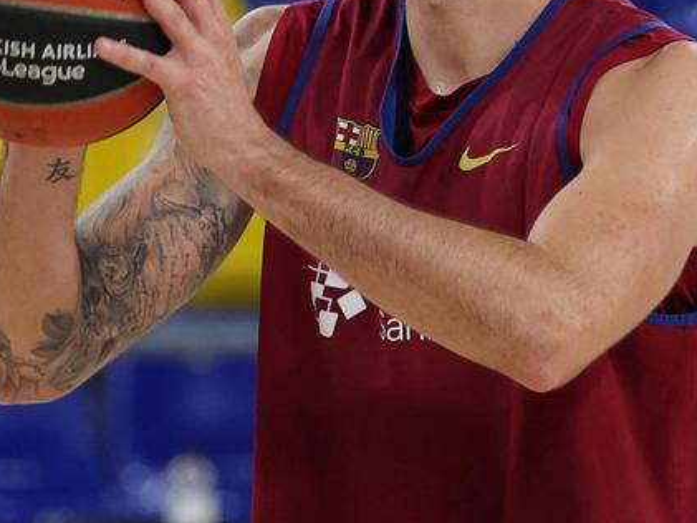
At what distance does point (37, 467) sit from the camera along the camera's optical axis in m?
15.1

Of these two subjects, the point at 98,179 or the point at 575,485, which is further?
the point at 98,179

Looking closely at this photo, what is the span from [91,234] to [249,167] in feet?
2.84

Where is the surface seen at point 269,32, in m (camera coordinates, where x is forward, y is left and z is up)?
(6.69, 0.09, 0.27)

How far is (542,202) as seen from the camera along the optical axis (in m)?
6.02

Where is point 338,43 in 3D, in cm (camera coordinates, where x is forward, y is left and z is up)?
(655, 1, 25)

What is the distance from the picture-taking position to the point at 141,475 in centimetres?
1520

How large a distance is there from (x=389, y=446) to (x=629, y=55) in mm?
498

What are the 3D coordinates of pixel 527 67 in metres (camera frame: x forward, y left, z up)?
(6.21, -0.20, 0.21)

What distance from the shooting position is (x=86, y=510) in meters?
14.9

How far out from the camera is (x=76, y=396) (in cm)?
1543

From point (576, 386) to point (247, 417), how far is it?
30.4ft

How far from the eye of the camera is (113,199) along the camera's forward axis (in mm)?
6546

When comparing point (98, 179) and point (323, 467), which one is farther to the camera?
point (98, 179)

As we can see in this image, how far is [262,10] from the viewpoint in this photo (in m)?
6.86

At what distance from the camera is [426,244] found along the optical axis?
18.4 ft

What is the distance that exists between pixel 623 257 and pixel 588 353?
11 centimetres

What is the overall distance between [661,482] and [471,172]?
39 cm

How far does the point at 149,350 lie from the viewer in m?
14.1

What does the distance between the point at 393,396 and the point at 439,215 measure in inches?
12.4
